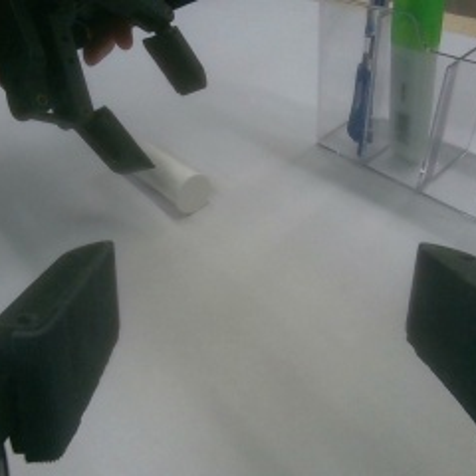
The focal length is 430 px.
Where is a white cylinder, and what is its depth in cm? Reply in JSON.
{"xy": [173, 179], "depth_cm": 26.6}
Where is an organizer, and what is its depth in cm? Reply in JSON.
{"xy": [441, 108], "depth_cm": 21.9}
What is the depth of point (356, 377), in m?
0.19
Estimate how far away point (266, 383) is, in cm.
19.1
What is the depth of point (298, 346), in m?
0.20
